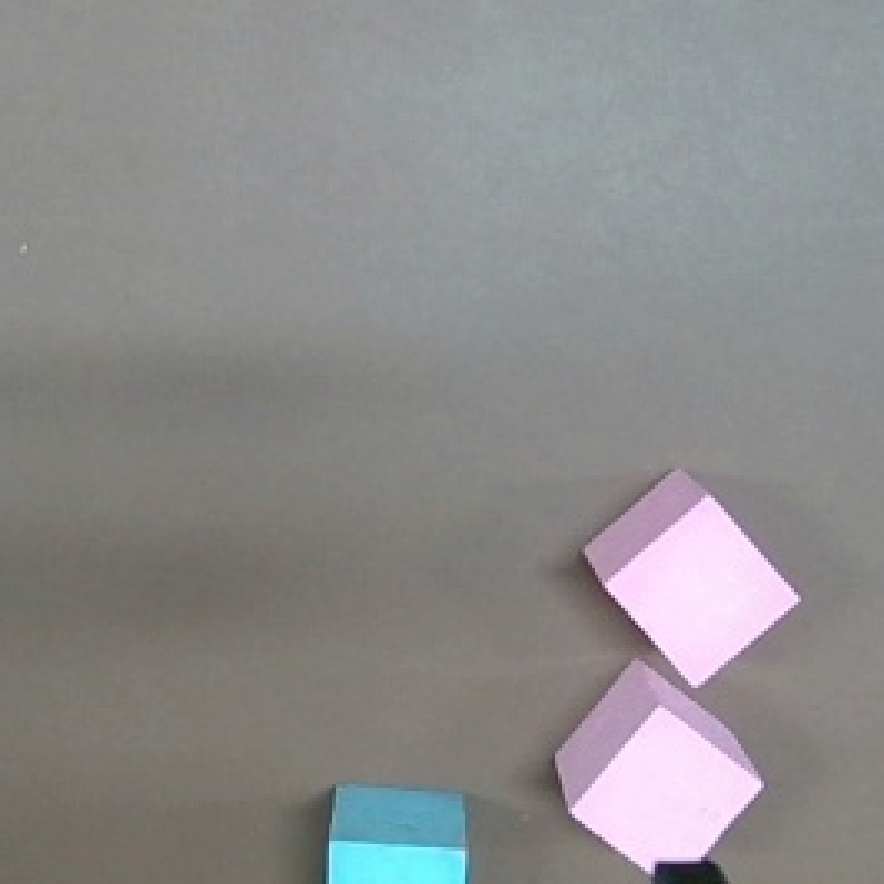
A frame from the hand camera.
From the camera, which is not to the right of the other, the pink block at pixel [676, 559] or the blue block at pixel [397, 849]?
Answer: the blue block
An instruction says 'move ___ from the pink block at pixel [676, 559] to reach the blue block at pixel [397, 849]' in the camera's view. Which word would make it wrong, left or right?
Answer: right
